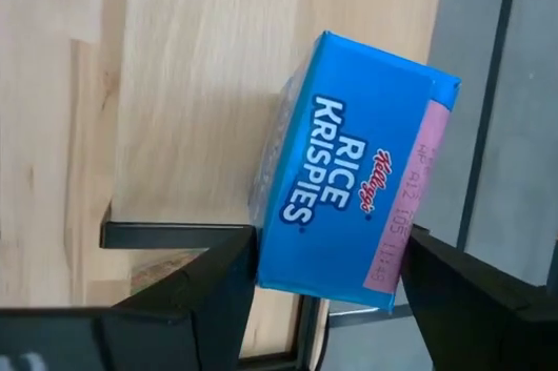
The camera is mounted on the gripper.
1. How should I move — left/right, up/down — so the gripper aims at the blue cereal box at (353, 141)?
Jog 0.4 cm to the right and 3.5 cm up.
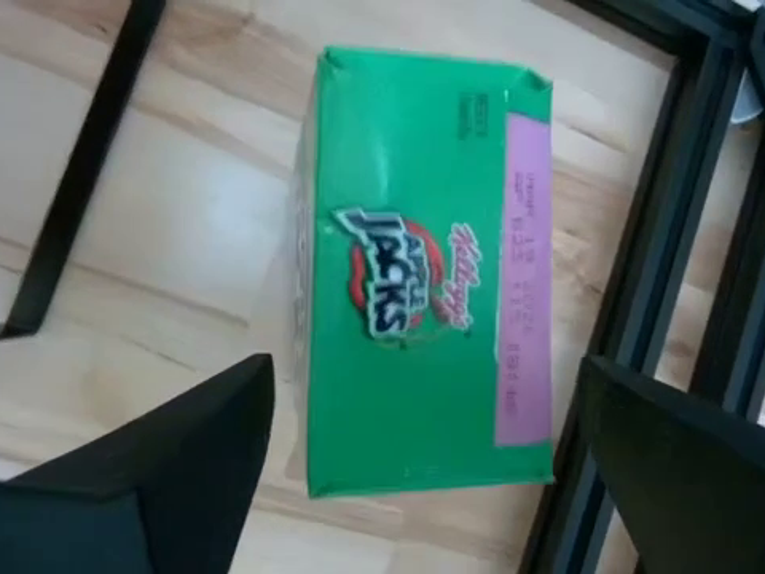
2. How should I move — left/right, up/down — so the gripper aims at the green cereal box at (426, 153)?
Jog 0.4 cm to the left and 4.8 cm up.
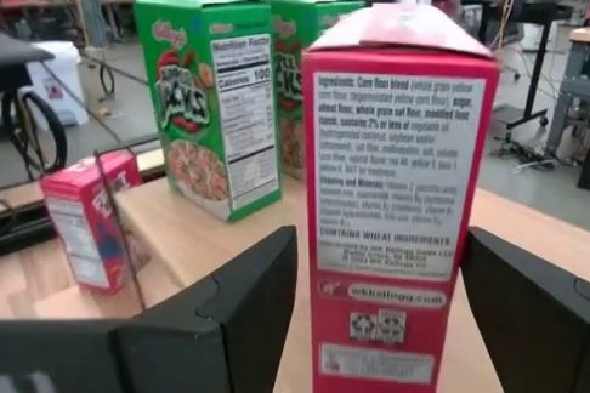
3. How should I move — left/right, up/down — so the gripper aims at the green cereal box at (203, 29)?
Jog 7.8 cm to the left and 5.6 cm up.
